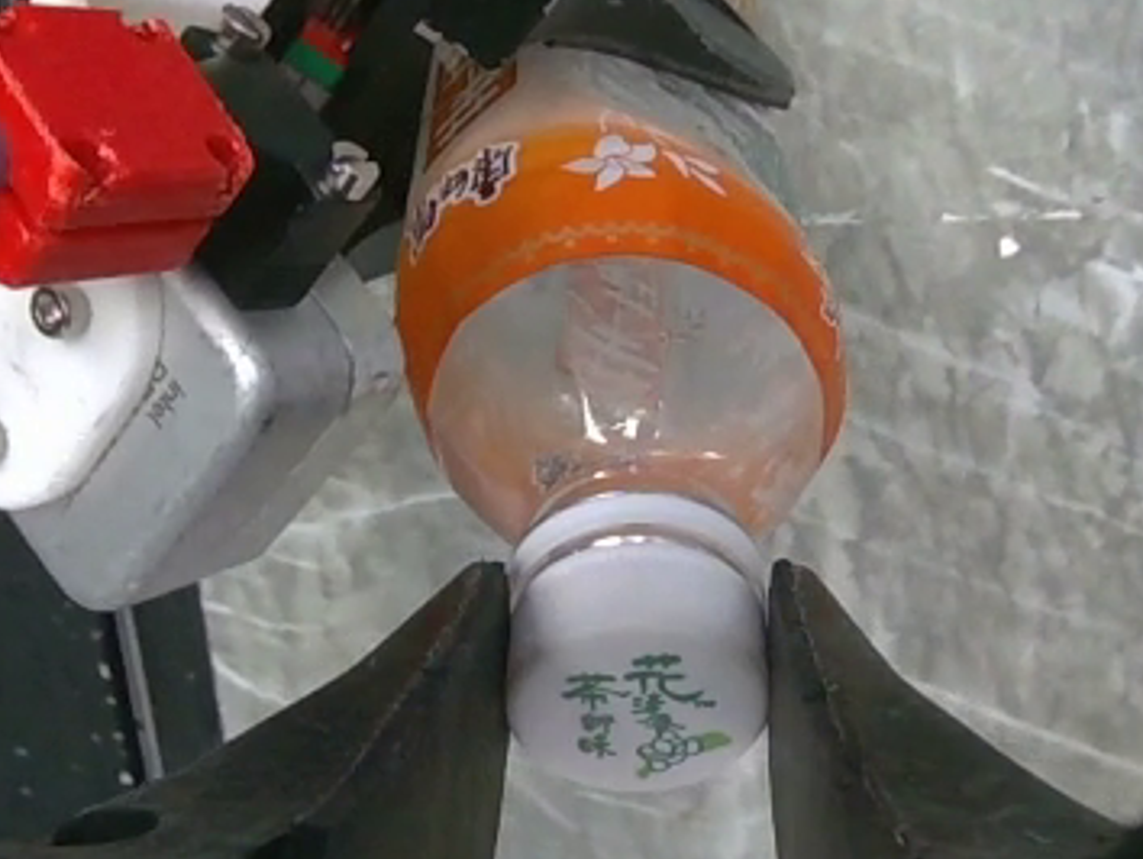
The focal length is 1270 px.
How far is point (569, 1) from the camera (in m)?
0.18
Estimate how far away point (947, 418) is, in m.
0.38
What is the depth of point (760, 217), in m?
0.17
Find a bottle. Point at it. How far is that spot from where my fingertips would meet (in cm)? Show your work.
Where the fingertips would meet: at (636, 595), depth ≈ 14.9 cm
Bottle: at (611, 298), depth ≈ 16.1 cm
Ahead = object depth - fingertip depth = 16.1 - 14.9 = 1.2 cm
Right of the fingertips ≈ -0.4 cm
Down from the fingertips ≈ -3.6 cm
Straight-line distance = √(ahead² + right² + down²) = √(1.2² + (-0.4)² + (-3.6)²) = 3.8 cm
